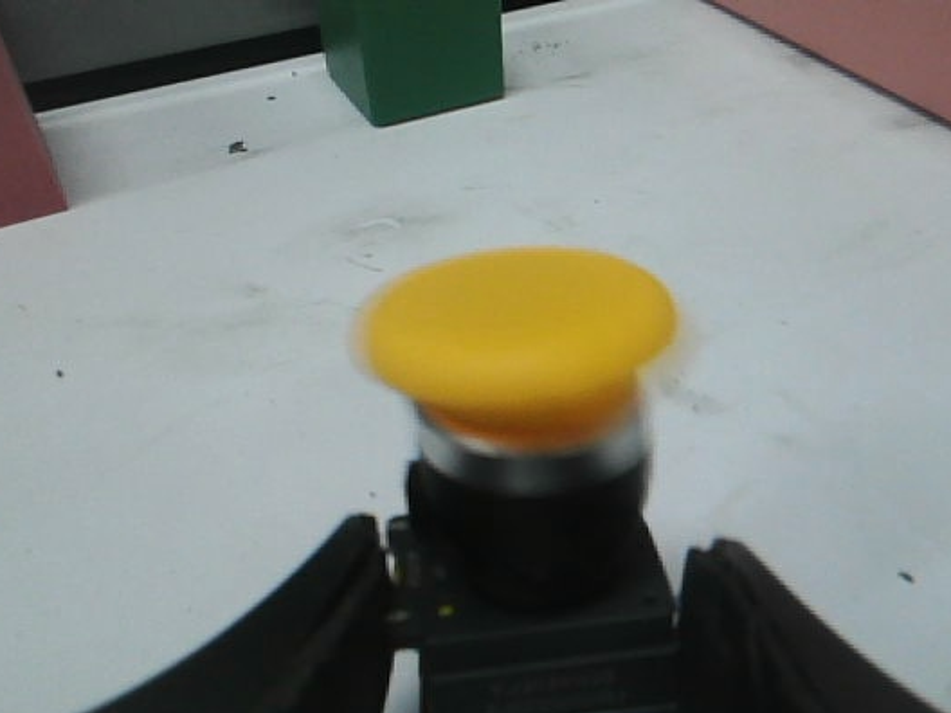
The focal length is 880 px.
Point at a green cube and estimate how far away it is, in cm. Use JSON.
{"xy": [404, 58], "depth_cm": 28.1}
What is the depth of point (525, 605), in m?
0.108
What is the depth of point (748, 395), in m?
0.201
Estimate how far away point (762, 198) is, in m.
0.263
